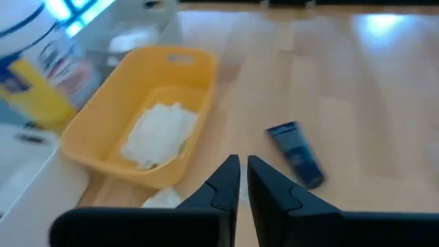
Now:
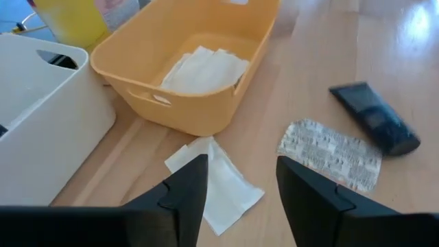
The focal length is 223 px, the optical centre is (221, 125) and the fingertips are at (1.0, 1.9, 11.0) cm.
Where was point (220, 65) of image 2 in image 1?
[174, 122]
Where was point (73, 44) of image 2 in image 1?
[45, 125]
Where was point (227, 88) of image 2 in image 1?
[172, 160]
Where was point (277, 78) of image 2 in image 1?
[225, 123]
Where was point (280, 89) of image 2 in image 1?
[227, 134]
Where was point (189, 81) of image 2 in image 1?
[149, 140]
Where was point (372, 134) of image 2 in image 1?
[296, 171]
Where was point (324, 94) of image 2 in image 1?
[262, 135]
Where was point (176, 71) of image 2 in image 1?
[139, 128]
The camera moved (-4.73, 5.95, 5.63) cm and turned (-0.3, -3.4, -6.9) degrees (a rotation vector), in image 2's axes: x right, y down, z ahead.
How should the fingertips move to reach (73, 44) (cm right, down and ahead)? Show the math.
Same point in image 1: (45, 125)
Lens distortion: small
With the camera's turn undone = (45, 125) rotated by (0.3, 3.4, 6.9) degrees = (67, 104)
Parallax in y = 104 − 44 = 60 px
Pixels from centre = 104 − 125 = -21 px
Depth = (focal length × move down − pixels from centre × move ahead) ÷ parallax = (223 × 5.95 − (-21) × 5.63) ÷ 60 = (1326.85 − (-118.23)) ÷ 60 = 1445.08 ÷ 60 = 24.1 cm
Right of the camera ≈ -16.2 cm
Down from the camera ≈ -8.9 cm
Offset = (right, down, depth) − fingertips = (-16.2, -8.9, 24.1) − (1.0, 1.9, 11.0) = (-17.2, -10.8, 13.1) cm
Would the fingertips close on that exact spot? no
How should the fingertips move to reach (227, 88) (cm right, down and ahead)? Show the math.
Same point in image 1: (172, 160)
Lens distortion: small
With the camera's turn undone = (172, 160) rotated by (0.3, 3.4, 6.9) degrees = (182, 153)
Parallax in y = 153 − 88 = 65 px
Pixels from centre = 153 − 125 = 28 px
Depth = (focal length × move down − pixels from centre × move ahead) ÷ parallax = (223 × 5.95 − 28 × 5.63) ÷ 65 = (1326.85 − 157.64) ÷ 65 = 1169.21 ÷ 65 = 18.0 cm
Right of the camera = (x − centre x) × depth ÷ focal length = (227 − 221) × 18.0 ÷ 223 = 0.5 cm
Down from the camera = (y − centre y) × depth ÷ focal length = (88 − 125) × 18.0 ÷ 223 = -3.0 cm
Offset = (right, down, depth) − fingertips = (0.5, -3.0, 18.0) − (1.0, 1.9, 11.0) = (-0.5, -4.9, 7.0) cm
Would the fingertips close on that exact spot? no
